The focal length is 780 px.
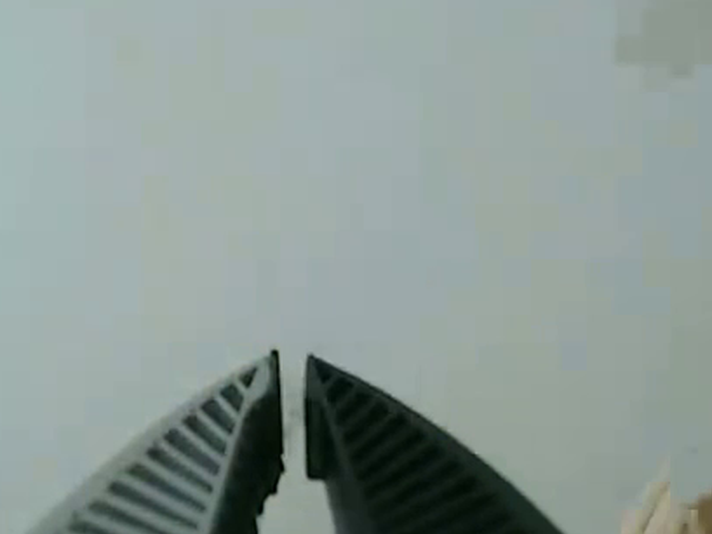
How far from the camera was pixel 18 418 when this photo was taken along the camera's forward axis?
0.499 m

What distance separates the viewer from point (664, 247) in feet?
1.527

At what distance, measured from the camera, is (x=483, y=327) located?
47.9cm

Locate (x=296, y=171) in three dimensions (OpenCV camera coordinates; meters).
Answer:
(-0.034, -0.056, 0.453)

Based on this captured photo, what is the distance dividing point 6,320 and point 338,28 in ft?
0.875

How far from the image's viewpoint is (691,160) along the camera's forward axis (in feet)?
1.474

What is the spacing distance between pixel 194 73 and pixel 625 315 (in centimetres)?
29.3

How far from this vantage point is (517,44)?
432mm

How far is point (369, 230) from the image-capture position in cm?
46.3

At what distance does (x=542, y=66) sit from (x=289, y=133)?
147 mm

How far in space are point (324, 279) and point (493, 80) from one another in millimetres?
152

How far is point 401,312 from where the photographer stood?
0.477 metres

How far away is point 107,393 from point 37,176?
13.9cm

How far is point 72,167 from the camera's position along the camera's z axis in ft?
1.492

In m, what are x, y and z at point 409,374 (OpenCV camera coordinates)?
(0.033, 0.066, 0.486)

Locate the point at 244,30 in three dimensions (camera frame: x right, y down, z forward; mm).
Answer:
(-62, -131, 431)

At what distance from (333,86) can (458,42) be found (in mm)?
74

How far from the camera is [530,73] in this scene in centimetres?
43.7
